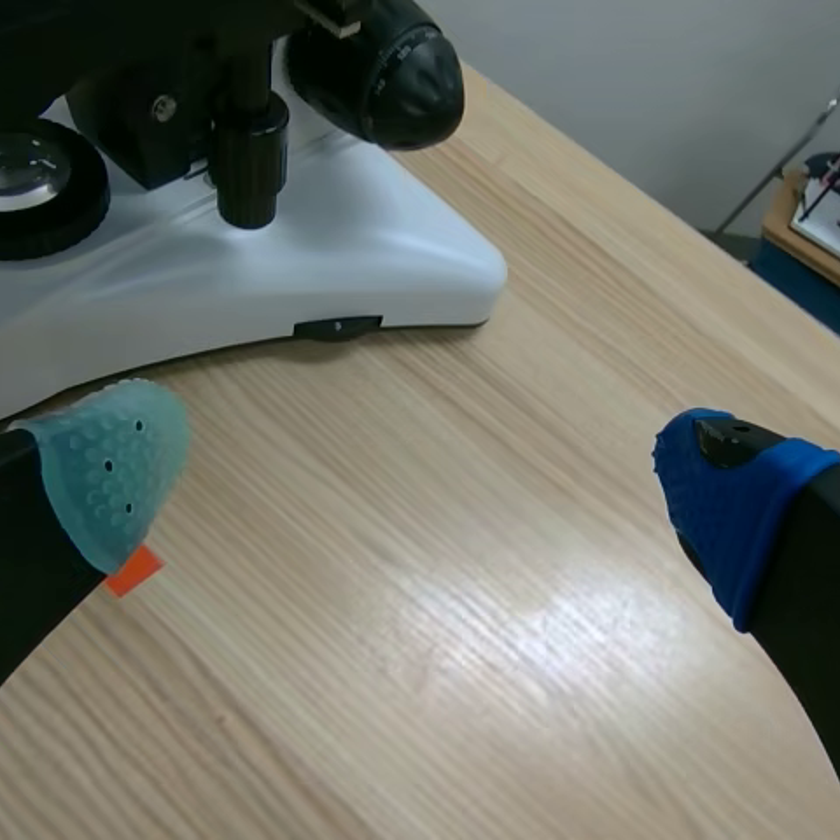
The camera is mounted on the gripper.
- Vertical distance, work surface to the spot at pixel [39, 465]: 196 mm.
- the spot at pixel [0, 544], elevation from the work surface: 195 mm.
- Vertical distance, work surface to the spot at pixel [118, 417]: 189 mm.
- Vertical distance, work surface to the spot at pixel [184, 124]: 100 mm.
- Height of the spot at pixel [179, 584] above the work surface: 0 mm.
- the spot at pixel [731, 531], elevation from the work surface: 208 mm.
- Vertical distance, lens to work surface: 291 mm.
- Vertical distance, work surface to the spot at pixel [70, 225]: 82 mm.
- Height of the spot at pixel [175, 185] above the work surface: 74 mm.
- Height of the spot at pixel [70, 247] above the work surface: 74 mm.
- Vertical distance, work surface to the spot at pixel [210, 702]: 0 mm.
